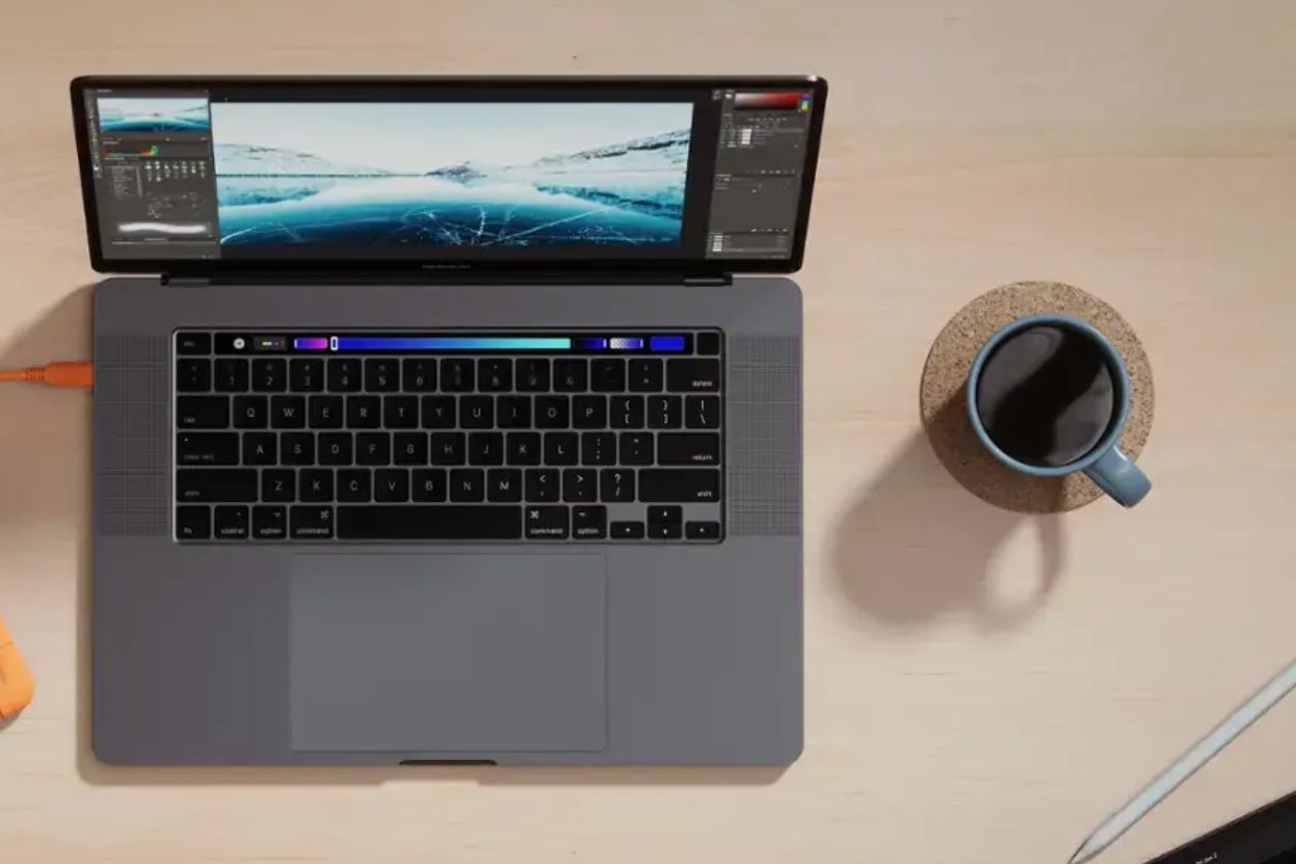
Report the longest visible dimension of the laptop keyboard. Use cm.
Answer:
27.9 cm
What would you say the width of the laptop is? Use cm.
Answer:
35.5 cm
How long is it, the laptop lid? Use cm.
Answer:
35.3 cm
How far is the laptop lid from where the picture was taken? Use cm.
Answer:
88.6 cm
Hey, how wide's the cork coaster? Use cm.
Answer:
11.8 cm
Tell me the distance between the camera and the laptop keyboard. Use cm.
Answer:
92.5 cm
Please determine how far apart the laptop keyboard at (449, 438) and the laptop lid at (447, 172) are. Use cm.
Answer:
13.2 cm
